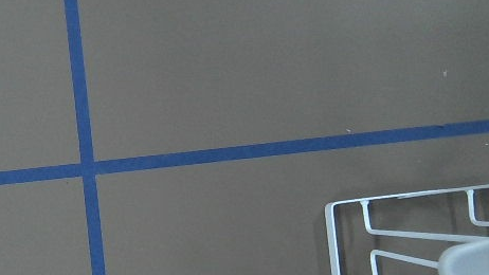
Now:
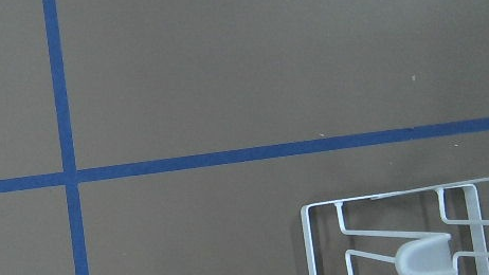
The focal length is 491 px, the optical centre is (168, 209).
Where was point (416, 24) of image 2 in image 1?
[449, 18]
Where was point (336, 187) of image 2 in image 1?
[362, 185]
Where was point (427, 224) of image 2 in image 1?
[454, 225]
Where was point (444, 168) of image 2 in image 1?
[474, 168]
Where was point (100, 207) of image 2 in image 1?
[118, 200]
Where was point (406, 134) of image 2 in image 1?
[436, 132]
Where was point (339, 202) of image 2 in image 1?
[365, 200]
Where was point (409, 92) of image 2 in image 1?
[440, 88]
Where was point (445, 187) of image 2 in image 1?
[475, 188]
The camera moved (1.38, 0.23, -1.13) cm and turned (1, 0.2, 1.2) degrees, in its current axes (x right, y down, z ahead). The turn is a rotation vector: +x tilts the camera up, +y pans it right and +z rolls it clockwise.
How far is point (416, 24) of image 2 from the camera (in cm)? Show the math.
Same point in image 1: (449, 18)
Lens distortion: small
With the camera's turn undone = (449, 18) rotated by (-1, -0.2, -1.2) degrees = (441, 22)
Disparity in x = 441 - 416 = 25 px
Pixels from centre = 441 - 168 = 273 px
Depth = (focal length · move right - pixels from centre · move ahead) / disparity = (491 · 1.38 - 273 · (-1.13)) / 25 = (677.58 - (-308.49)) / 25 = 986.07 / 25 = 39.4 cm
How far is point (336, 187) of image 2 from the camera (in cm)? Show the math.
Same point in image 1: (362, 185)
Lens distortion: small
With the camera's turn undone = (362, 185) rotated by (-1, -0.2, -1.2) degrees = (359, 190)
Disparity in x = 359 - 336 = 23 px
Pixels from centre = 359 - 168 = 191 px
Depth = (focal length · move right - pixels from centre · move ahead) / disparity = (491 · 1.38 - 191 · (-1.13)) / 23 = (677.58 - (-215.83)) / 23 = 893.41 / 23 = 38.8 cm
